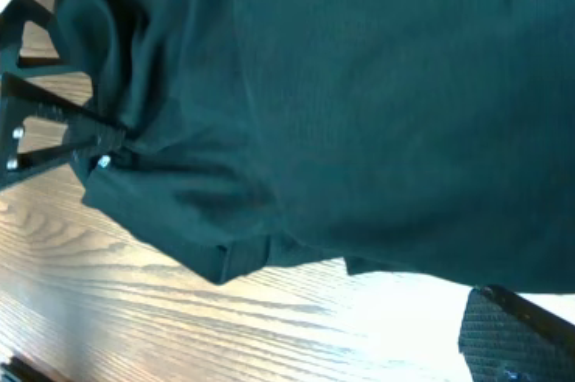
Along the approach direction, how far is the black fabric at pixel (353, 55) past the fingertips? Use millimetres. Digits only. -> 149
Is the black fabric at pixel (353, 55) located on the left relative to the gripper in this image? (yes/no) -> No.
